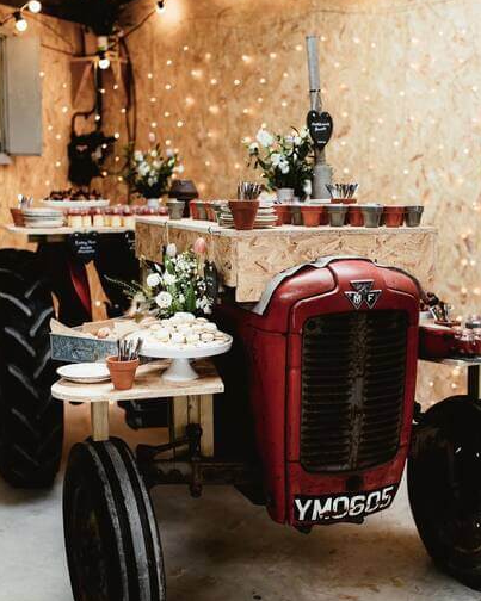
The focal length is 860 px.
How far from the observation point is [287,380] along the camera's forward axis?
9.74ft

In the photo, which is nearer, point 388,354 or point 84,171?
point 388,354

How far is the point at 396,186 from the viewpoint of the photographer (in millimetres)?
5532

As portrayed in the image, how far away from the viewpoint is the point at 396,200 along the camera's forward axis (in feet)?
18.1

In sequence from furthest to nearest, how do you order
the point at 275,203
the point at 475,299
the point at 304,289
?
the point at 475,299, the point at 275,203, the point at 304,289

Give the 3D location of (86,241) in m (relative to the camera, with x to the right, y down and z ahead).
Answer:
(-0.88, -0.34, 4.97)

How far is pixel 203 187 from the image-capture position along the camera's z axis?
6388 millimetres

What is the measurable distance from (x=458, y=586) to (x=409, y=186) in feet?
9.19

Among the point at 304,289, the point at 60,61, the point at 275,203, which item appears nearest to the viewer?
the point at 304,289

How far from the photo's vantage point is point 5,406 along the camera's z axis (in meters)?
4.36

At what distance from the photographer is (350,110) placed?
564cm

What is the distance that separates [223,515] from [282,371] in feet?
4.86

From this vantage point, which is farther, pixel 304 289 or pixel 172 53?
pixel 172 53

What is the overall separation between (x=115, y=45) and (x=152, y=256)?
274cm

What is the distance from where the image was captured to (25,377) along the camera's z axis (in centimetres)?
430

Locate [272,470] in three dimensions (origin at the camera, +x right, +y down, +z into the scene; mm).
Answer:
(115, 605, 3058)

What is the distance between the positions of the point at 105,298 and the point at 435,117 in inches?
112

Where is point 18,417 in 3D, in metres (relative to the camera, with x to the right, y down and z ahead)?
(-1.10, 0.59, 4.30)

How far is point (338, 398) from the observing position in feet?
9.93

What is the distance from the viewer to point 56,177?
6.38 m

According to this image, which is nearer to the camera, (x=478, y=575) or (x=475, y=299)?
(x=478, y=575)

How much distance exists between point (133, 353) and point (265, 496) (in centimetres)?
76

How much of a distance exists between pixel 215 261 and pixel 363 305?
0.67 metres
